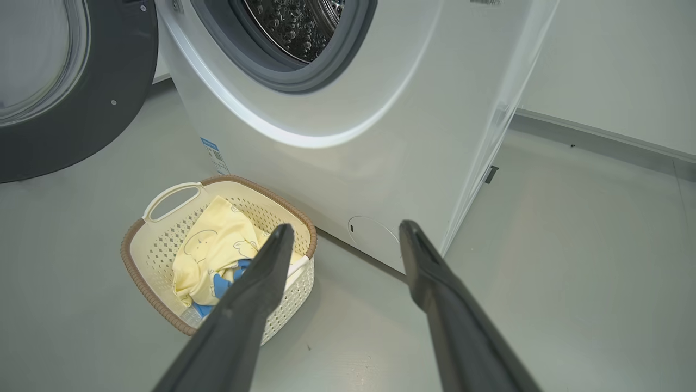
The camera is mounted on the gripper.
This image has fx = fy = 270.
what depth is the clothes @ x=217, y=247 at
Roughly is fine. Approx. 0.51 m
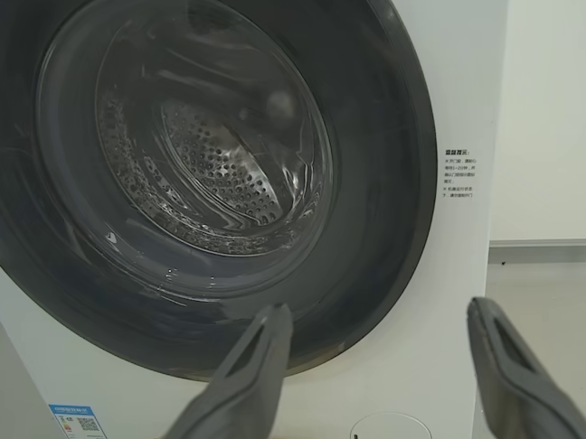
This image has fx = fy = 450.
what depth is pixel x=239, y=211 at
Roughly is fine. Approx. 0.53 m
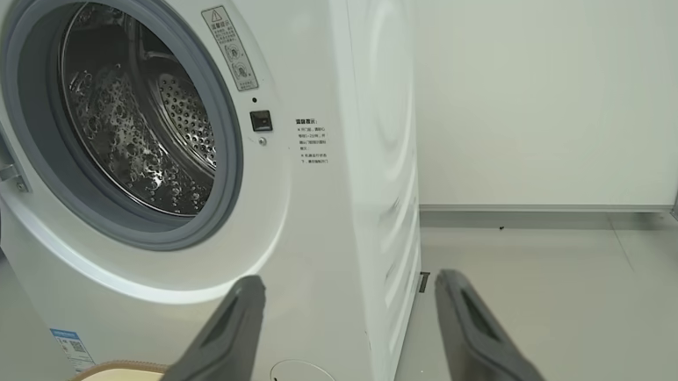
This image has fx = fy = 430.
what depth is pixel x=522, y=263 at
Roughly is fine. Approx. 0.98 m
